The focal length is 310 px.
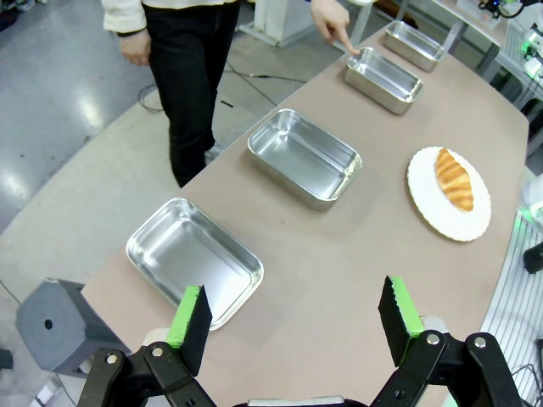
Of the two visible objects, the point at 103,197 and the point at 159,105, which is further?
the point at 159,105

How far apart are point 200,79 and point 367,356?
0.89 m

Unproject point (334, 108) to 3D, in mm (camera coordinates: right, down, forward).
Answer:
(140, -219, 646)

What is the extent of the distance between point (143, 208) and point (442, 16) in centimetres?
350.8

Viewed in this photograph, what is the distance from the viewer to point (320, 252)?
0.50 m

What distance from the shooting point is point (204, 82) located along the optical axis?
3.058ft

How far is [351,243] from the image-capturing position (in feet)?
1.69

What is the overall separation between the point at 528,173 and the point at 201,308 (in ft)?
3.80

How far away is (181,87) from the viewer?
0.89 metres

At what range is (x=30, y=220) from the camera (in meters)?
1.36

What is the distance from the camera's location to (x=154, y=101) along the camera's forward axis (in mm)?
1767

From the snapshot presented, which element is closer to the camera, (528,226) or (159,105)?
(528,226)

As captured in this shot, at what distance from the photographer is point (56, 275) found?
4.178 ft

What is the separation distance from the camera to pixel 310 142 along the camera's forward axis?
57.4 cm

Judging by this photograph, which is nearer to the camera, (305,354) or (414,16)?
(305,354)

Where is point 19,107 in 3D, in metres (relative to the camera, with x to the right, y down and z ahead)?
(-1.889, -0.758, 1.666)

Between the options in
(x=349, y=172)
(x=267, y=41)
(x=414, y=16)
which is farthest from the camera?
(x=414, y=16)

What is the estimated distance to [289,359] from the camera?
424 mm

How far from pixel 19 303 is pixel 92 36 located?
2175 millimetres

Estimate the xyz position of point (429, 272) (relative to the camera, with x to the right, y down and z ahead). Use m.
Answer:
(0.290, 0.118, 0.505)

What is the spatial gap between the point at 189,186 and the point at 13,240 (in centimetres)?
153.6

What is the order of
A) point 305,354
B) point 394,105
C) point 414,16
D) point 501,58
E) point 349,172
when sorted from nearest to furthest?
point 305,354
point 349,172
point 394,105
point 501,58
point 414,16

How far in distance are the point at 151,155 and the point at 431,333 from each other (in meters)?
1.71
